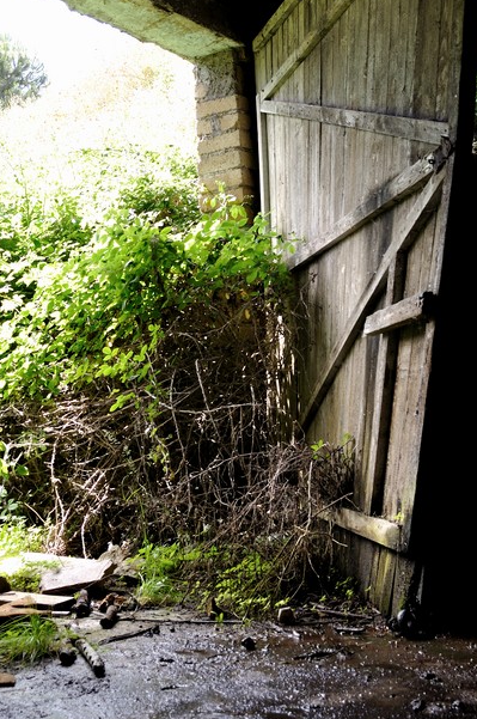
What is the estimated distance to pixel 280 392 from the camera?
483 centimetres

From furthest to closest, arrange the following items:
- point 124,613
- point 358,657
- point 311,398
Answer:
point 311,398 → point 124,613 → point 358,657

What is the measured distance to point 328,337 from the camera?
4445mm

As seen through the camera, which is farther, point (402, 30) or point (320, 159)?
point (320, 159)

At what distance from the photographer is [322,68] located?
4388 mm

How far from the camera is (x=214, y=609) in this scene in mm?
3898

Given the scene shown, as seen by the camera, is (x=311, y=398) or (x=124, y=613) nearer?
(x=124, y=613)

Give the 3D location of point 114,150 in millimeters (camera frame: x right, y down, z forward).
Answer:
(-1129, -1898, 6672)

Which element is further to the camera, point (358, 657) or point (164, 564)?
point (164, 564)

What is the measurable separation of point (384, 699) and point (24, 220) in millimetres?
4316

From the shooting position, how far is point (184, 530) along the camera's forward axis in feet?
14.1

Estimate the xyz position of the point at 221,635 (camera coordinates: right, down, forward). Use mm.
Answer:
(-77, 1243, 3592)

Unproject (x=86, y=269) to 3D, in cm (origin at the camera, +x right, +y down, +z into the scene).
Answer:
(-94, -56, 464)

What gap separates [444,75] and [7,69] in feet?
56.0

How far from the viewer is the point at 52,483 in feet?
16.5

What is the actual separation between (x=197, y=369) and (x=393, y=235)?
1.44 m

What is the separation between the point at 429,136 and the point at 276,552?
7.28 ft

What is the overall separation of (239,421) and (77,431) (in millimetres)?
1017

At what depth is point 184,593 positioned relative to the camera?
4.07m

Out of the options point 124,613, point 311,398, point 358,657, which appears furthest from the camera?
point 311,398

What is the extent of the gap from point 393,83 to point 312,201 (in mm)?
1054

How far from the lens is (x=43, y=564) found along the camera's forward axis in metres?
4.34

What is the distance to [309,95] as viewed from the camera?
458 centimetres
